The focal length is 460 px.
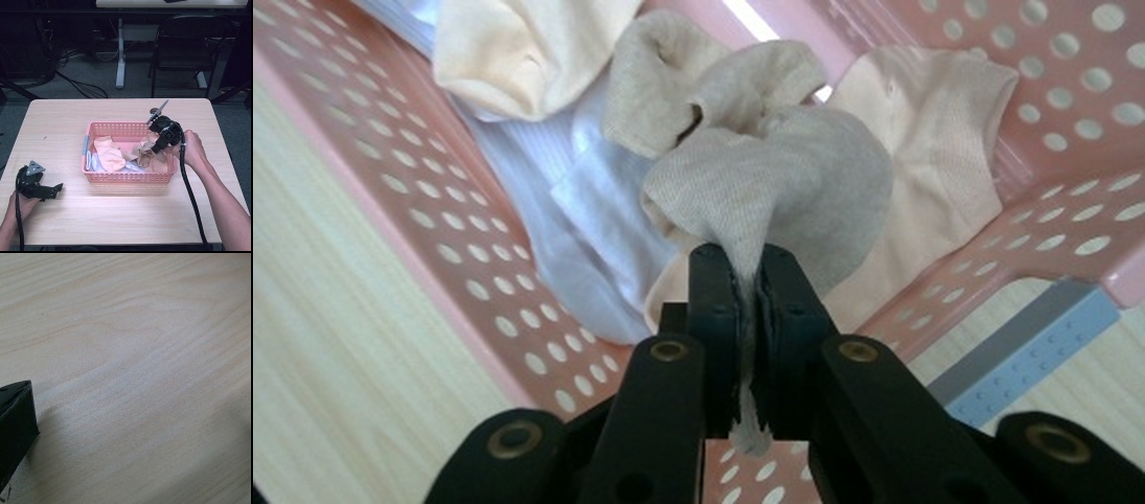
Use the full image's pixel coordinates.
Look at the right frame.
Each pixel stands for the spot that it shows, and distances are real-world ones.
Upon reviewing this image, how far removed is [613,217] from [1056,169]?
18.1 cm

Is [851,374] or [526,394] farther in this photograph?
[526,394]

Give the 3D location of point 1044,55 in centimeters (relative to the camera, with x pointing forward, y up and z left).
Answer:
(15.8, 6.8, -12.1)

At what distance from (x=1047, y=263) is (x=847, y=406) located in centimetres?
12.3

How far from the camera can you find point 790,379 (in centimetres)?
7.8

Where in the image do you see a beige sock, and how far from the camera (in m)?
(780, 179), 0.114 m

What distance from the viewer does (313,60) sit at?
16.2cm

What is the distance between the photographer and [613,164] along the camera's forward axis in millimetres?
186

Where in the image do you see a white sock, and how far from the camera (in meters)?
[580, 200], 0.177 meters

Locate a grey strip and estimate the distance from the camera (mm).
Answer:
(1015, 351), 121 mm

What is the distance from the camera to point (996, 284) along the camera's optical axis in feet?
0.51

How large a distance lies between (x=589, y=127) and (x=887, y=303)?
14.8cm

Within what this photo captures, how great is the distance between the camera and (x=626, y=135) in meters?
0.16

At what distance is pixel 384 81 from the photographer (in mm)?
200

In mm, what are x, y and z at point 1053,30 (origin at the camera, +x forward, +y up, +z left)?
(150, 73, -117)

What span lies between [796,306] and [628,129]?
0.10 meters

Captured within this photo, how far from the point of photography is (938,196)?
19.5cm

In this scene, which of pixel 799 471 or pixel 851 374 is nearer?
pixel 851 374

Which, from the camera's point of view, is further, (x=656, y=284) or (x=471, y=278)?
(x=656, y=284)

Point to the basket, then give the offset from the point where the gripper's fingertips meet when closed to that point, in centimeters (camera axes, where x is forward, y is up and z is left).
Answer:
(432, 190), offset (5.7, 3.0, 10.8)

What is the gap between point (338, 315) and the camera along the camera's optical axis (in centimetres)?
22.8
